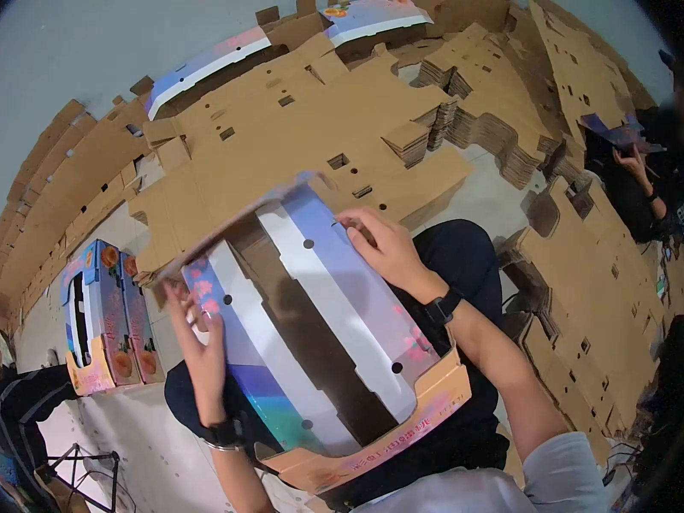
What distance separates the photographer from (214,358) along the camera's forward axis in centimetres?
28.0

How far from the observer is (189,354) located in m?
0.280

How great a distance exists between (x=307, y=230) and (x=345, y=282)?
0.294 ft

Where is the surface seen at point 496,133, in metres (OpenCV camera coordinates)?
(0.465, -0.357, 0.615)

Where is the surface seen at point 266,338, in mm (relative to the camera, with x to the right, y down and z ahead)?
(-95, 106, 315)

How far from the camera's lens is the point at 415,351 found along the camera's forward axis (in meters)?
0.308

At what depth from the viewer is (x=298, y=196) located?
37.9 cm

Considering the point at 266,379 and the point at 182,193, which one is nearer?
the point at 266,379

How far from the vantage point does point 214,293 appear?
337mm

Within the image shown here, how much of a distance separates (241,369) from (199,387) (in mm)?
64

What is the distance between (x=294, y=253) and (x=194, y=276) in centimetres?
16.4

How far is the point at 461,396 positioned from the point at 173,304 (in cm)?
37.5

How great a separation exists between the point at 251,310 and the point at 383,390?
0.199 metres

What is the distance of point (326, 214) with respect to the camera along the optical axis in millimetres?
369

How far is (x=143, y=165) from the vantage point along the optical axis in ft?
2.517

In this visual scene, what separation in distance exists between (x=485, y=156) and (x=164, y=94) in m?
1.000

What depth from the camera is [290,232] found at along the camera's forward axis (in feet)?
1.169

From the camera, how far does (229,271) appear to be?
344mm

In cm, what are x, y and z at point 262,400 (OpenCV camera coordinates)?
(-10.1, 19.0, 29.5)
